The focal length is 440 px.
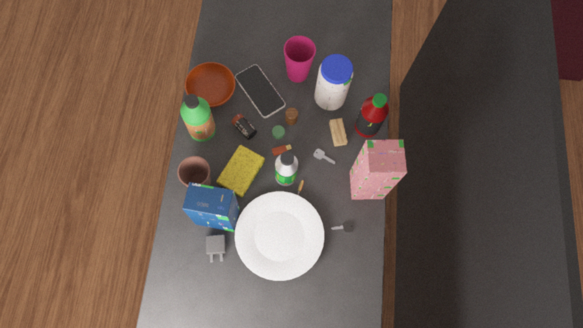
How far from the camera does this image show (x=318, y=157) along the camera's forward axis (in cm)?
109.8

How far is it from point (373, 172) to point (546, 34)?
438 millimetres

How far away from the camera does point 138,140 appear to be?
1953 mm

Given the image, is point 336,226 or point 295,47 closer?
point 336,226

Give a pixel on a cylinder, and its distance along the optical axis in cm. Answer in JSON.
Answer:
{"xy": [291, 116], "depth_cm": 109.1}

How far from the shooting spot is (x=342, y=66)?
1.02 meters

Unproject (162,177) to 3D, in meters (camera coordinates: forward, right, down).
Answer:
(1.903, -0.553, 0.060)

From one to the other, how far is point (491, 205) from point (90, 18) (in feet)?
6.52

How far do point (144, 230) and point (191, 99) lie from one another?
103.3cm

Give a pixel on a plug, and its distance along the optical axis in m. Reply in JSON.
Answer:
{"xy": [215, 245], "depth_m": 1.004}

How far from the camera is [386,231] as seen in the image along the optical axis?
1.86 metres

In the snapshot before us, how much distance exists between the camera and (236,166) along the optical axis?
105.8 centimetres

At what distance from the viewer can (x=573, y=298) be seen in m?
0.71

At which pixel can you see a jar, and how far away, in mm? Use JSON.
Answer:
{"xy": [333, 81], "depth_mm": 1007}

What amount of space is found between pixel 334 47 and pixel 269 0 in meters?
0.23

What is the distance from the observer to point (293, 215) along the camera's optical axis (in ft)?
3.44

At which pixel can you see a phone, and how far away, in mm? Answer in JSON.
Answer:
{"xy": [260, 91], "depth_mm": 1145}

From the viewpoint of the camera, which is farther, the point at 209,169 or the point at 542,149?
the point at 209,169

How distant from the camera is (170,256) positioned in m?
1.01

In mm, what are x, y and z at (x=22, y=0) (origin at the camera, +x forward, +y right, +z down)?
(2166, -1311, -797)

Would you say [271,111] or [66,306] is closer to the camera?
[271,111]
